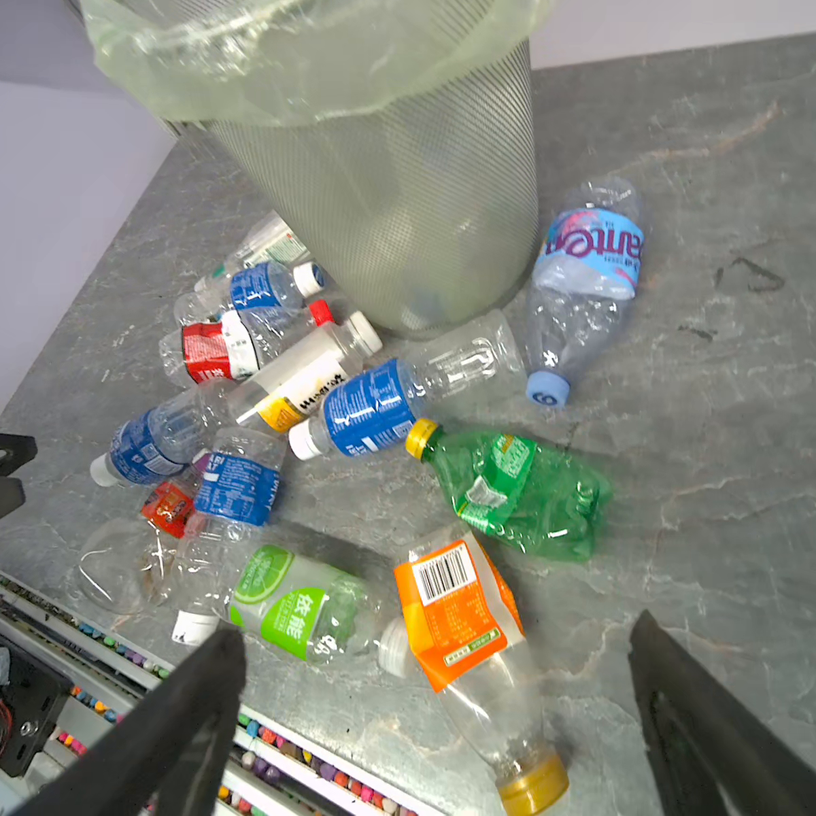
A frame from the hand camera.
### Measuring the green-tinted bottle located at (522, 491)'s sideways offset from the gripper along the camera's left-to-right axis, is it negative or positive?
positive

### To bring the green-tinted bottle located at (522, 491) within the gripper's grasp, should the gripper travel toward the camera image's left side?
no

